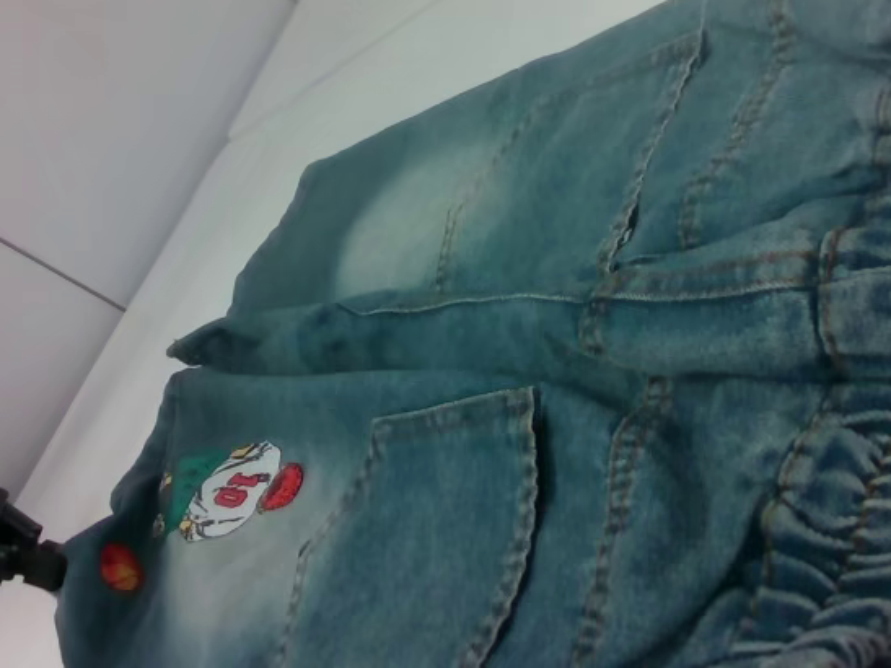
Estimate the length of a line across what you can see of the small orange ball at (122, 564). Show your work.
Real span ≈ 2.3 cm
Edge pixels: (122, 544), (122, 590)
Span in the image = 590 − 544 = 46 px
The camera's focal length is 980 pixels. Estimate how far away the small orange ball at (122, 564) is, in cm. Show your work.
Distance from the camera = focal length × real span / span in the image = 980 × 2.3 / 46 = 49.0 cm
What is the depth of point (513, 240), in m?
0.402
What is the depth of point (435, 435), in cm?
34.5
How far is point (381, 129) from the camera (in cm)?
60.3
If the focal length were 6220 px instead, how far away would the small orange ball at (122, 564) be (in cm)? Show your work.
Distance from the camera = focal length × real span / span in the image = 6220 × 2.3 / 46 = 311.0 cm
